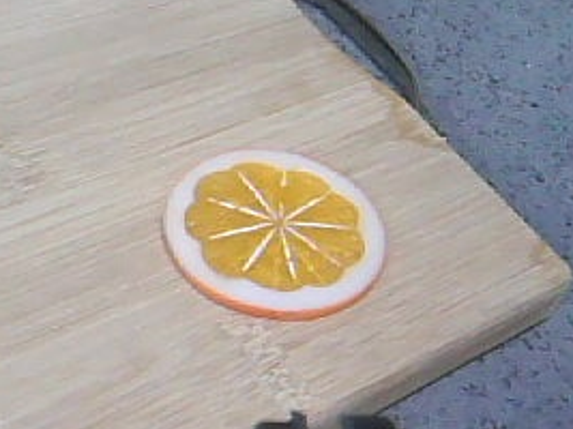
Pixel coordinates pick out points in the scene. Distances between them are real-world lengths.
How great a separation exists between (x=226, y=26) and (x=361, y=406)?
0.458 feet

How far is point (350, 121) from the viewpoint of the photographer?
0.314 meters

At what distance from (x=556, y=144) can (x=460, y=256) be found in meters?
0.082

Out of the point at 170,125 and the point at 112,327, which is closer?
the point at 112,327

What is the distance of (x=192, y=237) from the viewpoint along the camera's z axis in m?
0.269

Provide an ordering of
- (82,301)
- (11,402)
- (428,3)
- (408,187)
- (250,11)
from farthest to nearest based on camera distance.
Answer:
(428,3) > (250,11) > (408,187) > (82,301) > (11,402)

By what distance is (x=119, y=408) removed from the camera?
23.8cm

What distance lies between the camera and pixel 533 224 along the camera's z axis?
319 millimetres

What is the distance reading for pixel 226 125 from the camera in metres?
0.305

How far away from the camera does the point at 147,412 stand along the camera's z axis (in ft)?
0.782

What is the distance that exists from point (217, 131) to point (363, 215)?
0.167 ft

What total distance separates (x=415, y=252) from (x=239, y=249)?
0.160 feet

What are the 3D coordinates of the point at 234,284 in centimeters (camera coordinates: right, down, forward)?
(-1.3, 1.7, 26.1)

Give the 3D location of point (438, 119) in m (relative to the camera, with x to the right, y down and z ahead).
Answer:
(0.050, -0.031, 0.345)

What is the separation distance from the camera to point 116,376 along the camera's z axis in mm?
243

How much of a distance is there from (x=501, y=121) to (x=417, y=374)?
0.390ft

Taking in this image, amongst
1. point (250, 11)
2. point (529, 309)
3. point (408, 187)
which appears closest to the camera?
point (529, 309)

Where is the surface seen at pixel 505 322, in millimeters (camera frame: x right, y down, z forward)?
(58, 28, 274)

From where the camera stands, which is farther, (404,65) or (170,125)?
(404,65)

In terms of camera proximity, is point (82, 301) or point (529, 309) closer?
point (82, 301)

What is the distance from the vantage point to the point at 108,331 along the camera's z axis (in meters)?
0.252

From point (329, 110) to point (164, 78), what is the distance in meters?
0.050

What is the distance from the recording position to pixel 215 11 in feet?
1.116
